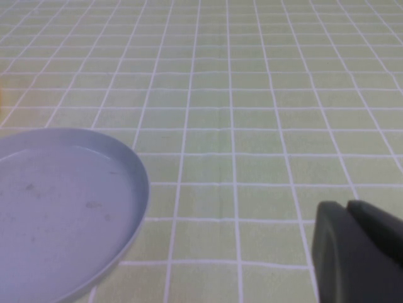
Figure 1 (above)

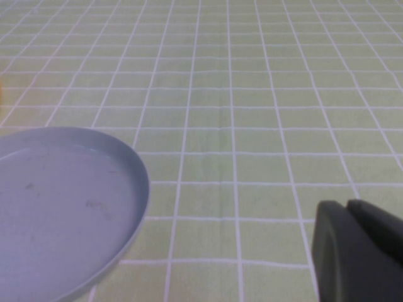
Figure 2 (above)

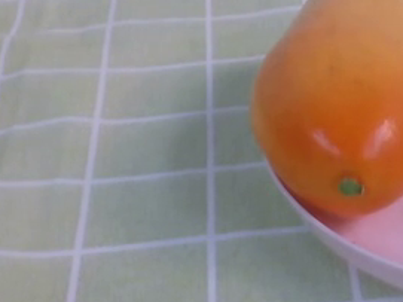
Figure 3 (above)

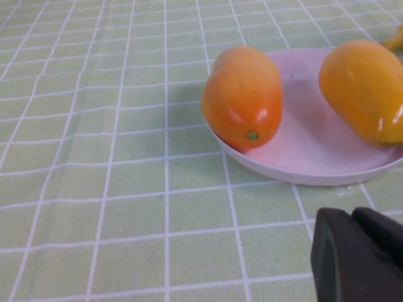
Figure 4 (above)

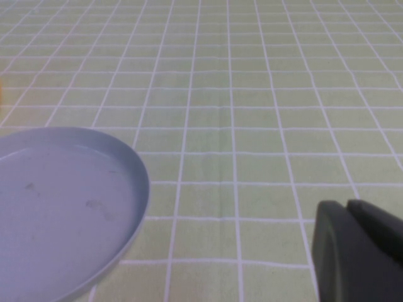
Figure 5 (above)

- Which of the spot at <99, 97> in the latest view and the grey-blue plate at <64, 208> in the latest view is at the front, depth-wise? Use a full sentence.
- Between the spot at <99, 97> in the latest view and the grey-blue plate at <64, 208> in the latest view, the one more in the foreground is the grey-blue plate at <64, 208> in the latest view.
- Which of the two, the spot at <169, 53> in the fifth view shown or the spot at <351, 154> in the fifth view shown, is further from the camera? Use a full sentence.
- Seen from the camera, of the spot at <169, 53> in the fifth view shown and the spot at <351, 154> in the fifth view shown the further one is the spot at <169, 53> in the fifth view shown.
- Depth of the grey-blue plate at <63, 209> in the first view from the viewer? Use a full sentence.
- The estimated depth of the grey-blue plate at <63, 209> in the first view from the camera is 311 millimeters.
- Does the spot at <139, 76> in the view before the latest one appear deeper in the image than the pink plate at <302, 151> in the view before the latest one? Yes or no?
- yes
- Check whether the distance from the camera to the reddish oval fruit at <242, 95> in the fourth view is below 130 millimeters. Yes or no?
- no
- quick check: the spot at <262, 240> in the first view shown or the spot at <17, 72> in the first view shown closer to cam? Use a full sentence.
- Between the spot at <262, 240> in the first view shown and the spot at <17, 72> in the first view shown, the lens is nearest to the spot at <262, 240> in the first view shown.
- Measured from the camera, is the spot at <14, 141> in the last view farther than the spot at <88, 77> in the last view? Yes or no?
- no
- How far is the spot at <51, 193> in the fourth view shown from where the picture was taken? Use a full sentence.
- Measured from the camera, the spot at <51, 193> in the fourth view shown is 302 millimeters away.
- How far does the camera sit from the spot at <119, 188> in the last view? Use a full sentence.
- The range from the camera to the spot at <119, 188> in the last view is 326 millimeters.
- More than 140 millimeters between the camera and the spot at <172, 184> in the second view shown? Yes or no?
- yes
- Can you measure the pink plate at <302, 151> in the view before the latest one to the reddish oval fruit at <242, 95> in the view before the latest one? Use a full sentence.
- Measured in 3D, the distance from the pink plate at <302, 151> in the view before the latest one to the reddish oval fruit at <242, 95> in the view before the latest one is 73 millimeters.
